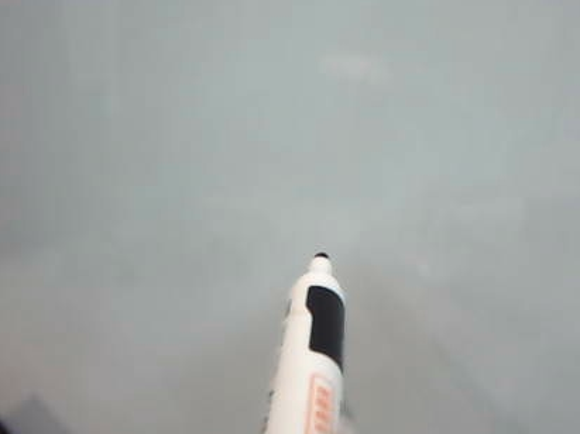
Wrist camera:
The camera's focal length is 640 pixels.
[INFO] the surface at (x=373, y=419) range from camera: 22.7 centimeters
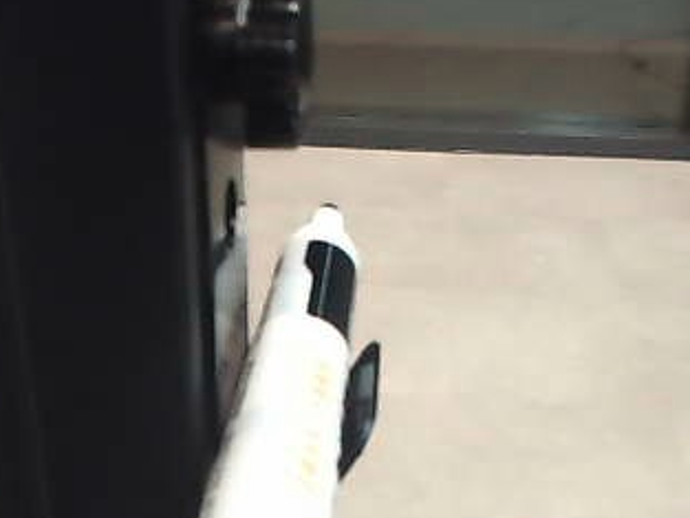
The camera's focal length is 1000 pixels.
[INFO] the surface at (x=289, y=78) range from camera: 10.5 centimeters
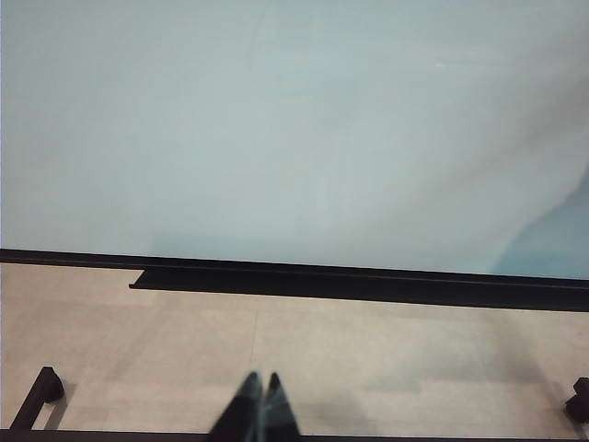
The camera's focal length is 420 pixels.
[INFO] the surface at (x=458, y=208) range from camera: 54.3 centimeters
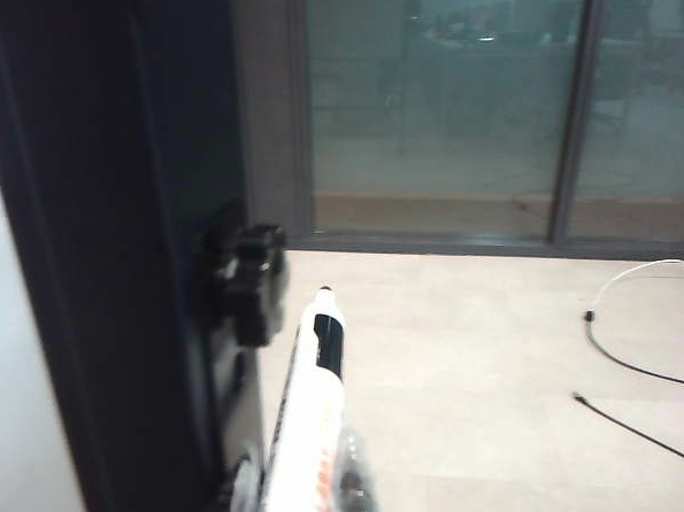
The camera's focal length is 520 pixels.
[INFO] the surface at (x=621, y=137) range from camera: 197.4 centimeters
